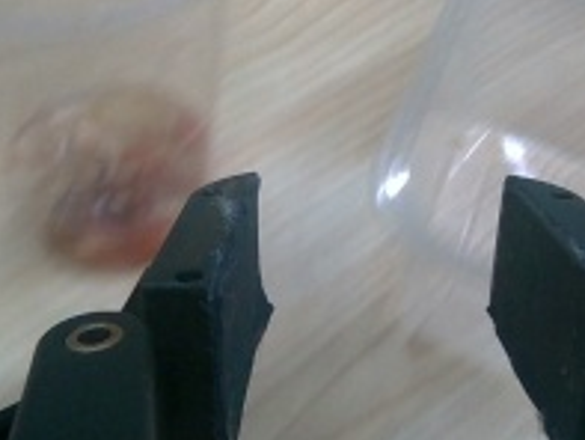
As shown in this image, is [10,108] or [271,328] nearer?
[271,328]

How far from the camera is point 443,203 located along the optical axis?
7.60 inches

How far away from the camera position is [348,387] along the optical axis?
6.37 inches

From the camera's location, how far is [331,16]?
234mm

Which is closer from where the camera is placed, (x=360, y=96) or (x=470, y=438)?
(x=470, y=438)

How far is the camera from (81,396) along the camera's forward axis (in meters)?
0.064

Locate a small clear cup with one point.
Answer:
(93, 75)

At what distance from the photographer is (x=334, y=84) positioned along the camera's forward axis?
0.216m

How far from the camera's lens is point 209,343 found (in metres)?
0.077

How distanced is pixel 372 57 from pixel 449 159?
49 millimetres

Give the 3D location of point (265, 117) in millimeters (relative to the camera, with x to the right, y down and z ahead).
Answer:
(-8, -33, 206)

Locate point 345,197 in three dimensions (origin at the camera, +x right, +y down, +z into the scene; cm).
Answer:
(1.6, -0.7, 19.3)

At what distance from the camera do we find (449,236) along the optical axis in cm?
18.7

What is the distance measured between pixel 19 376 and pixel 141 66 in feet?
0.341

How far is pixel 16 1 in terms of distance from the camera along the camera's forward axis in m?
0.225

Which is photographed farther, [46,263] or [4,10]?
[4,10]
